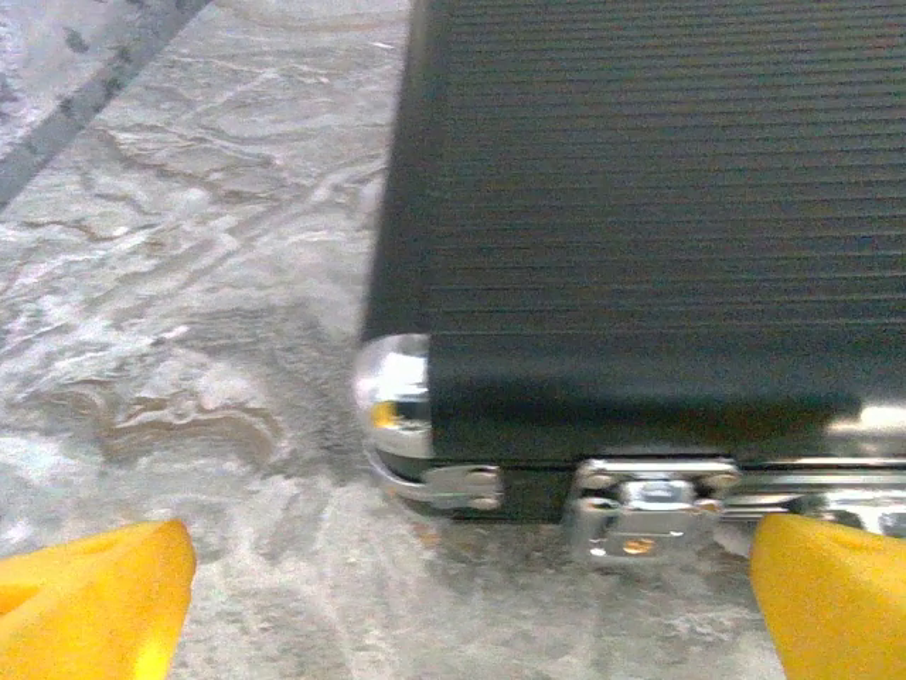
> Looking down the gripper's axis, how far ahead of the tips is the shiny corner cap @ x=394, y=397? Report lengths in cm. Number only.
0.9
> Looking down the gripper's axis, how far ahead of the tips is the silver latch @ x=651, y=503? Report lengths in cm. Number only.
0.6
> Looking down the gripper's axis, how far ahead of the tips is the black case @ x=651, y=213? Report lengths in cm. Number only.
3.5
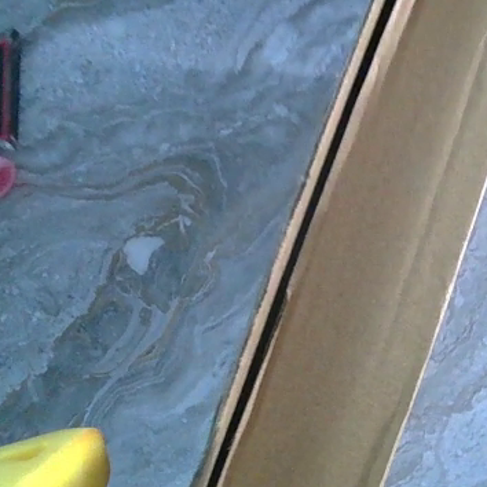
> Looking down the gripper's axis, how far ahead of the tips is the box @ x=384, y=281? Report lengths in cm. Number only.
4.3
